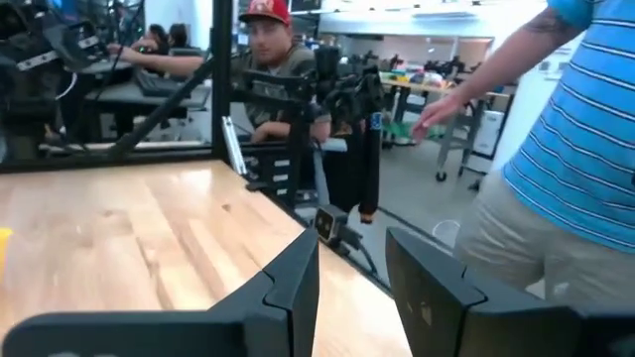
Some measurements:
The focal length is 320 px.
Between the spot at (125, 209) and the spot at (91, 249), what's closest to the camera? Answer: The spot at (91, 249)
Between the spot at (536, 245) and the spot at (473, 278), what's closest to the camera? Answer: The spot at (473, 278)
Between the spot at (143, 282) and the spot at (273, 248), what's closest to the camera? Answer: The spot at (143, 282)
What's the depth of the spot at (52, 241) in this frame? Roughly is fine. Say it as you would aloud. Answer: Forty centimetres
